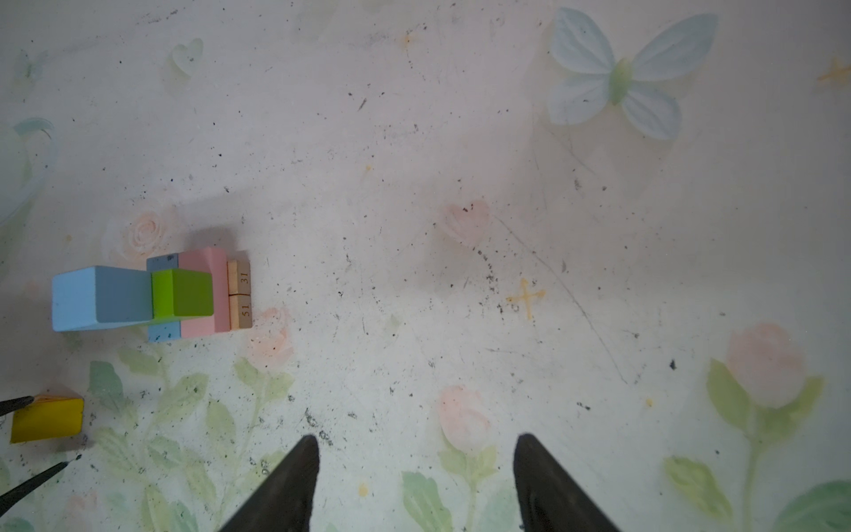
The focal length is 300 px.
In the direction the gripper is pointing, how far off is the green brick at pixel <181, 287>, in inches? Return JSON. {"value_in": 4}
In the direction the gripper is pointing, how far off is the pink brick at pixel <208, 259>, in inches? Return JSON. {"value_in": 6}
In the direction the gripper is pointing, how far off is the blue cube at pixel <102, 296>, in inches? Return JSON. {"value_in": 3}
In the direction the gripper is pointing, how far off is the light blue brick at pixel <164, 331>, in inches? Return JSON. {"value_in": 5}
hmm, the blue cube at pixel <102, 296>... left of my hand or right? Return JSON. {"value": "left"}
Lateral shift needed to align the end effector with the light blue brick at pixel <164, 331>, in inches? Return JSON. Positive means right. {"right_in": -7}
